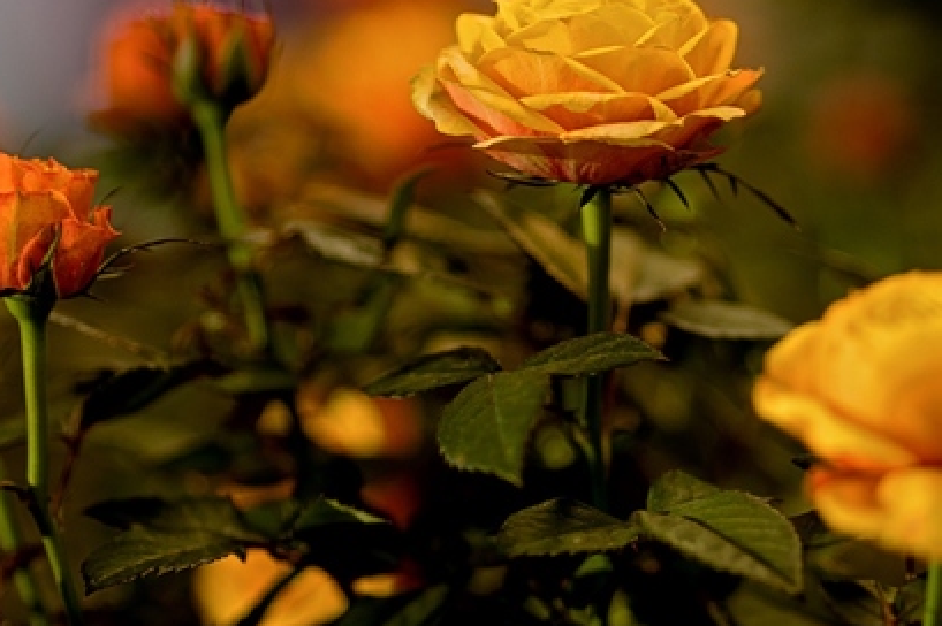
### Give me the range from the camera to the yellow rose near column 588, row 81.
roughly 24.8 cm

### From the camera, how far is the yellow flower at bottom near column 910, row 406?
roughly 22.4 cm

